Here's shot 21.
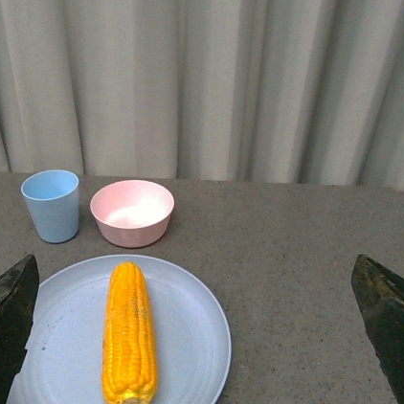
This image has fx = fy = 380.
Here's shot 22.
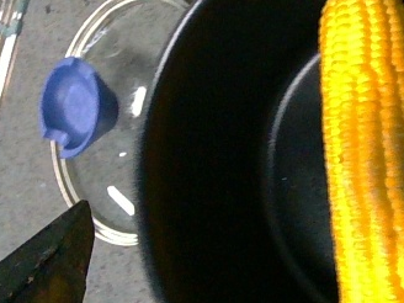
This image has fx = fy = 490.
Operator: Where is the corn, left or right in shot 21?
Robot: left
